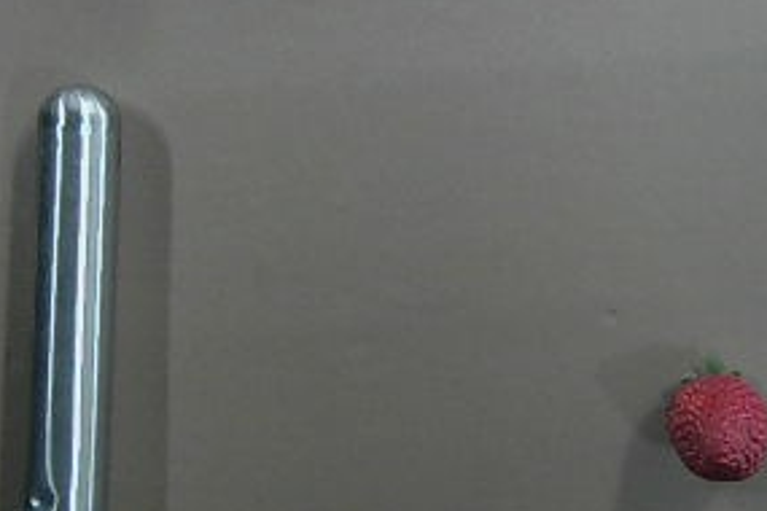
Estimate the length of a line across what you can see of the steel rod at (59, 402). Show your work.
True span ≈ 2.1 cm
Endpoints: (32, 402), (105, 404)
Span in pixels = √((105 - 32)² + (404 - 402)²) = 73 px
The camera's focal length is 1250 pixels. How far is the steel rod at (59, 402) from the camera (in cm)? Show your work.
Depth = focal length · true span / span in pixels = 1250 · 2.1 / 73 = 36.0 cm
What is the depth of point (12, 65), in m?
0.38
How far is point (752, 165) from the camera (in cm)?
37.9
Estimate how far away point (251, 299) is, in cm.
37.8
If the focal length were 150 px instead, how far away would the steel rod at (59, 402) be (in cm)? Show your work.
Depth = focal length · true span / span in pixels = 150 · 2.1 / 73 = 4.3 cm
